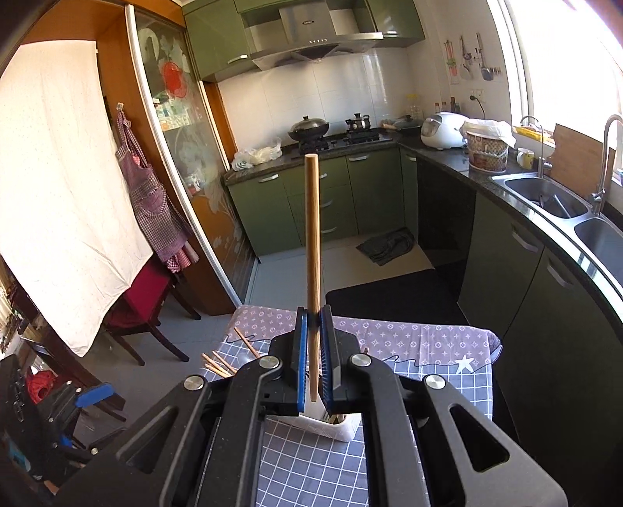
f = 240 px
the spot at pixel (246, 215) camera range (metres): 1.8
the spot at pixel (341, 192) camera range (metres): 1.7
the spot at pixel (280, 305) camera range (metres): 1.6
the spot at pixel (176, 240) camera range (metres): 1.2
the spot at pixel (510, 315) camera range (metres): 0.6
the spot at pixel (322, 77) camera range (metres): 1.6
